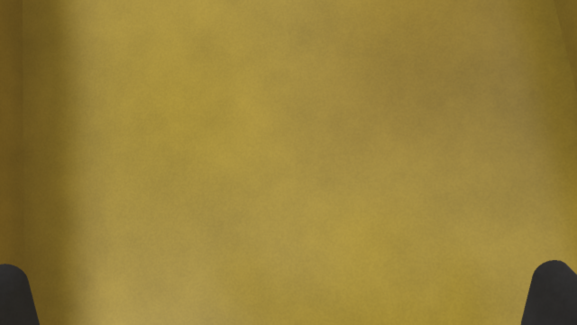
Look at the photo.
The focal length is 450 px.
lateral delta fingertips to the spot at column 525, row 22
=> right: 8.5 cm
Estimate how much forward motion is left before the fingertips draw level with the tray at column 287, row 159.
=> approx. 7.6 cm
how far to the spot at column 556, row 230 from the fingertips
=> approx. 10.1 cm
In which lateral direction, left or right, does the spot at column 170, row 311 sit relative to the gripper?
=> left
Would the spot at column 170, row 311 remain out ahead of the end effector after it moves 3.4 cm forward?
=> yep
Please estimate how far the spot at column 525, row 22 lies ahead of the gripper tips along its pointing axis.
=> approx. 8.7 cm
